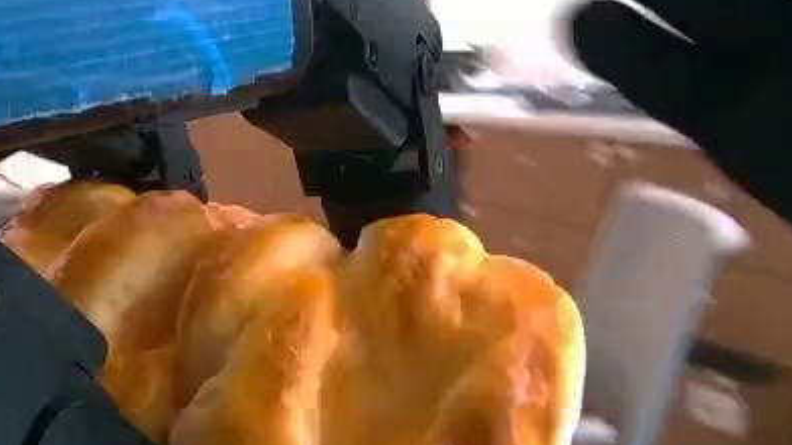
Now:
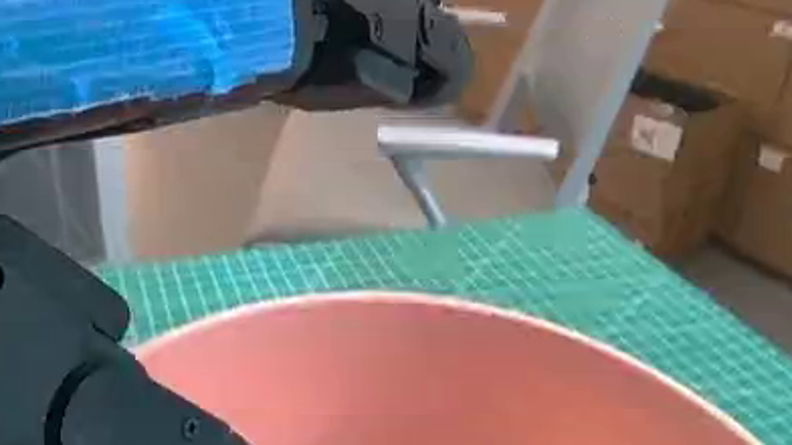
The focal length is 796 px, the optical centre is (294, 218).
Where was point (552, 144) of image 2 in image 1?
[609, 427]
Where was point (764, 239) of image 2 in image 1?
out of view
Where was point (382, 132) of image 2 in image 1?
hidden
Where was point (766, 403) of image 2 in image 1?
out of view
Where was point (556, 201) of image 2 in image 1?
out of view
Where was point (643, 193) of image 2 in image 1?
out of view
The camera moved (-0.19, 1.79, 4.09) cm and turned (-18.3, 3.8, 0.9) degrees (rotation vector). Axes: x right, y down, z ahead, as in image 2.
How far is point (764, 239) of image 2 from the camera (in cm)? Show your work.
In image 1: out of view, so can't triangulate
Depth ≈ 177.9 cm
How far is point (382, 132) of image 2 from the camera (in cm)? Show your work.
In image 1: hidden, so can't triangulate
Depth ≈ 88.5 cm
